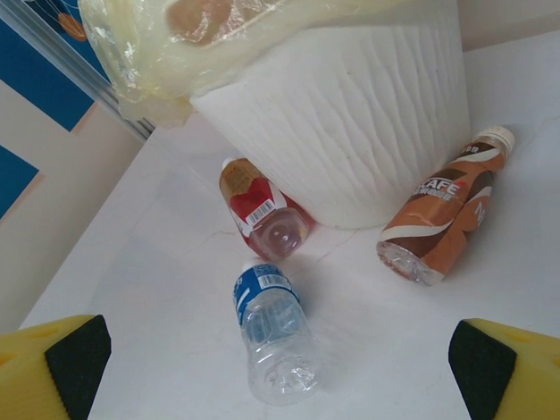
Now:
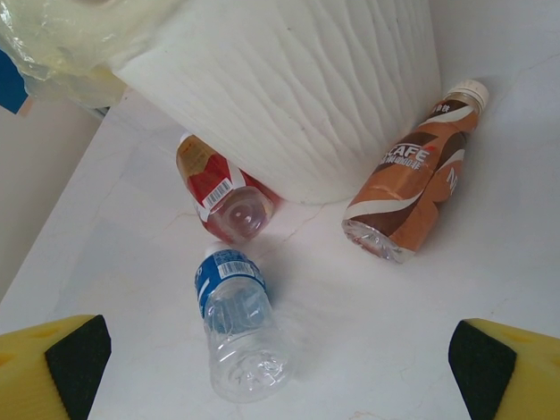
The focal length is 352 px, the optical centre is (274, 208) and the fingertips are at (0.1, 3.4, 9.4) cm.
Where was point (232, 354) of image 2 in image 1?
[270, 356]
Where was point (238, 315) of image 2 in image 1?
[277, 321]
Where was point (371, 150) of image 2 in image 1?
[406, 182]
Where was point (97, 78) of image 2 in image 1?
[176, 103]
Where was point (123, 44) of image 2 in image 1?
[215, 78]
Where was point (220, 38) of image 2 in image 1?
[292, 78]
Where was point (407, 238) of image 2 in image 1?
[437, 261]
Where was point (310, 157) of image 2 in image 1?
[351, 184]
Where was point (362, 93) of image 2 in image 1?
[402, 130]
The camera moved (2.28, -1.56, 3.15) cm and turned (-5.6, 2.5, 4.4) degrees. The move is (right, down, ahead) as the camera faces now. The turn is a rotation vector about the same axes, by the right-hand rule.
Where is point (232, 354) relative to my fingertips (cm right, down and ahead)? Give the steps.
Same point in image 1: (270, 356)
Lens distortion: small
With the camera's turn undone = (270, 356) rotated by (5.6, -2.5, -4.4) degrees = (265, 318)
Disparity in y = 318 − 354 = -36 px
Pixels from centre = 318 − 208 = 110 px
Depth = (focal length × move down − pixels from centre × move ahead) / disparity = (352 × (-1.56) − 110 × 3.15) / (-36) = (-549.12 − 346.5) / (-36) = -895.62 / (-36) = 24.9 cm
Right of the camera = (x − centre x) × depth / focal length = (232 − 274) × 24.9 / 352 = -3.0 cm
Down from the camera = (y − centre y) × depth / focal length = (354 − 208) × 24.9 / 352 = 10.3 cm
Offset = (right, down, depth) − fingertips = (-3.0, 10.3, 24.9) − (0.1, 3.4, 9.4) = (-3.1, 6.9, 15.5) cm
If I closed now, would that point be between the fingertips? no
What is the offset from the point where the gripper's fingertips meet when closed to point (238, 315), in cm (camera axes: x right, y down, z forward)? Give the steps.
Same point in image 1: (277, 321)
Lens distortion: small
With the camera's turn undone = (277, 321) rotated by (5.6, -2.5, -4.4) degrees = (269, 284)
Disparity in x = 269 − 238 = 31 px
Pixels from centre = 269 − 274 = -5 px
Depth = (focal length × move right − pixels from centre × move ahead) / disparity = (352 × 2.28 − (-5) × 3.15) / 31 = (802.56 − (-15.75)) / 31 = 818.31 / 31 = 26.4 cm
Right of the camera = (x − centre x) × depth / focal length = (238 − 274) × 26.4 / 352 = -2.7 cm
Down from the camera = (y − centre y) × depth / focal length = (315 − 208) × 26.4 / 352 = 8.0 cm
Offset = (right, down, depth) − fingertips = (-2.7, 8.0, 26.4) − (0.1, 3.4, 9.4) = (-2.8, 4.6, 17.0) cm
If I closed now, would that point be between the fingertips? no
